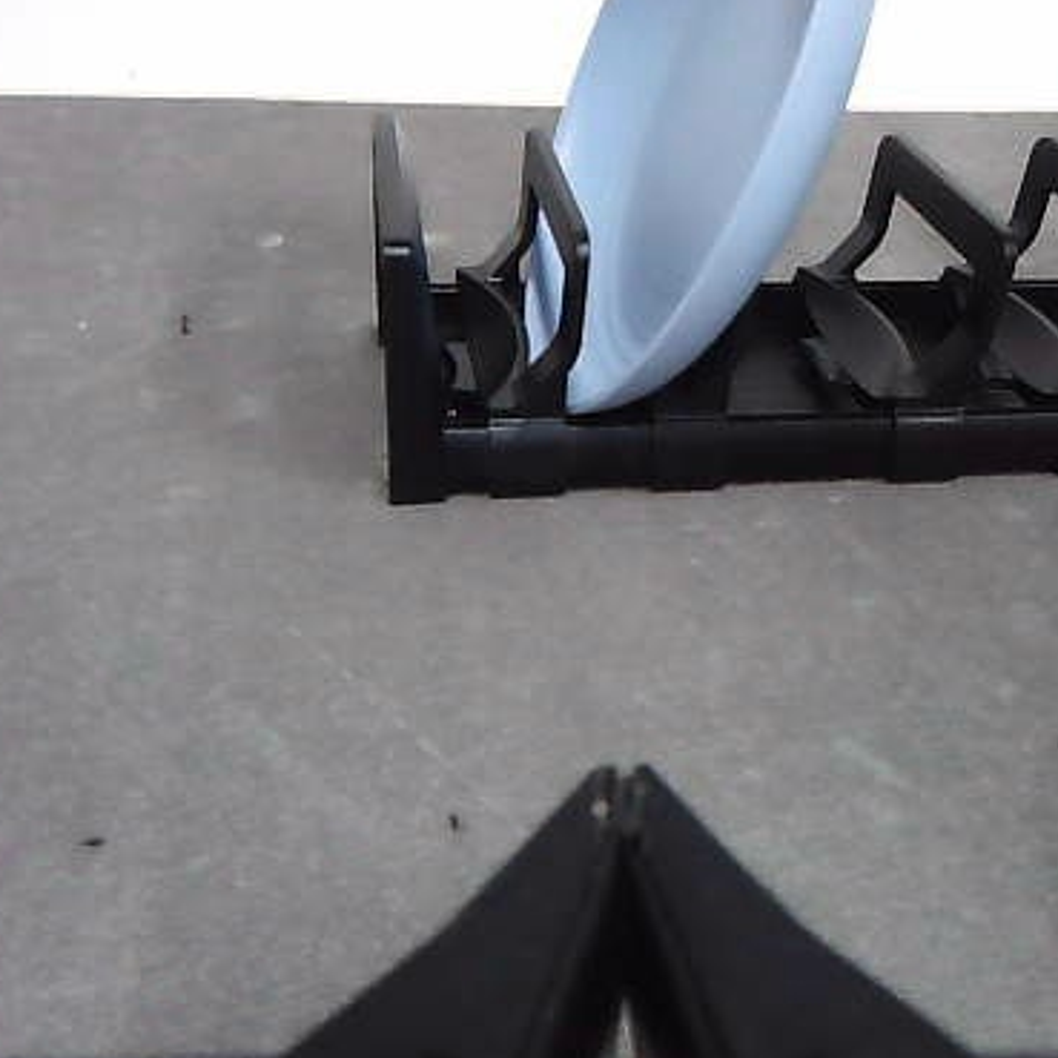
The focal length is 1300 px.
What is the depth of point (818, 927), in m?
0.261
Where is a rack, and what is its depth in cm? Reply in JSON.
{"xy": [979, 371], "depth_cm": 42.8}
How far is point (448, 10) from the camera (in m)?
0.668
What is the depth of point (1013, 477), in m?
0.413
